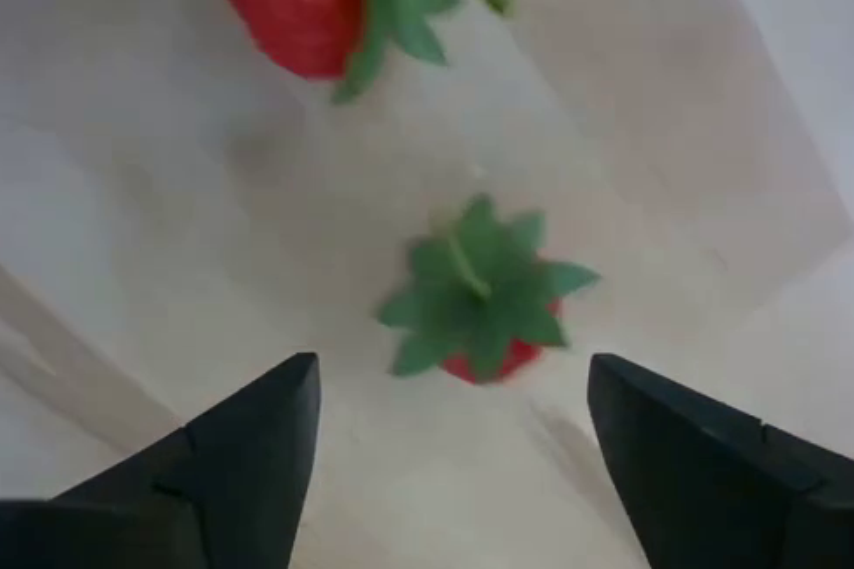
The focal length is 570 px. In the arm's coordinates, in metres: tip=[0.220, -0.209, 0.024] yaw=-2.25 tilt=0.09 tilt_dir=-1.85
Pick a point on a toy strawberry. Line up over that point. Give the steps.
Toy strawberry: pixel (475, 306)
Where the gripper would land: (451, 322)
Offset right in the image ≈ 0.005 m
Offset up in the image ≈ 0.004 m
Image right, in the arm's axes = (cos(yaw), sin(yaw)) = (cos(-2.25), sin(-2.25)) = (-0.628, -0.778)
Image up, in the arm's axes = (-sin(yaw), cos(yaw)) = (0.778, -0.628)
Move = offset right × image right + offset up × image up = 0.005 × (-0.628, -0.778) + 0.004 × (0.778, -0.628) = (0.000, -0.006) m
Goal = tip + move = (0.220, -0.209) + (0.000, -0.006) = (0.220, -0.215) m
Distance to move = √(0.000² + (-0.006)²) = 0.006 m
Lined up to begin with (within 0.02 m)? 0.006 < 0.02, so yes
